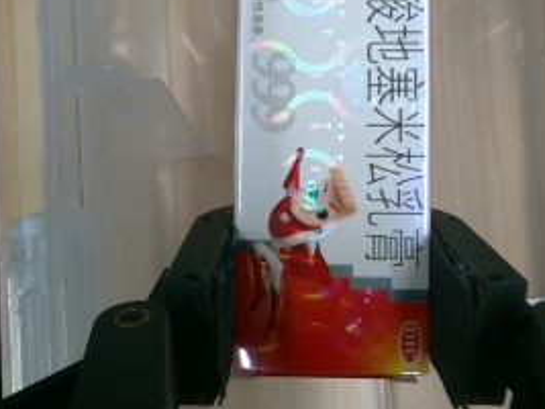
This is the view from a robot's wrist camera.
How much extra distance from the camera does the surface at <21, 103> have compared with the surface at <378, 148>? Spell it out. Four inches
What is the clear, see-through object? A plastic container
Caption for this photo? A robot gripper holds a medicine box with Chinese writing above a wooden surface.
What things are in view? A silver and red medicine box, black gripper fingers, a clear plastic container and a wooden surface are in view.
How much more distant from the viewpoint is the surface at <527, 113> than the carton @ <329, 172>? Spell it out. Four inches
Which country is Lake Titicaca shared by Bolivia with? Bolivia shares Lake Titicaca with Peru.
